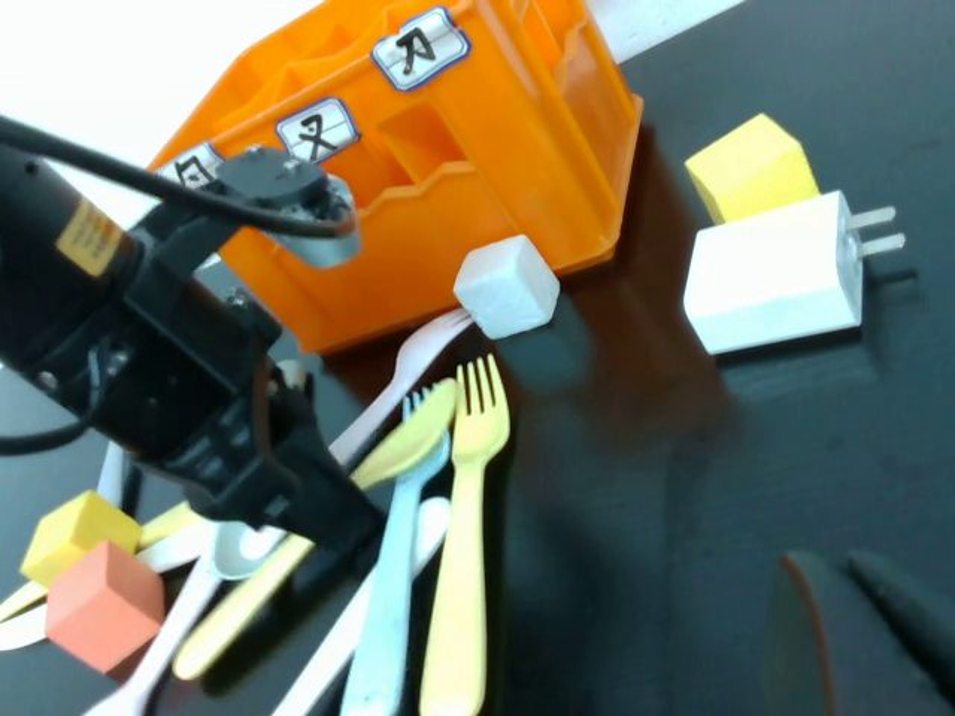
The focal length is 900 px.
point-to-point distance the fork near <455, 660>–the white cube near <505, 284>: 7.0 in
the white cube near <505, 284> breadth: 1.7 in
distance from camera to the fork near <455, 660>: 11.6 in
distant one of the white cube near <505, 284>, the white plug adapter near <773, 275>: the white cube
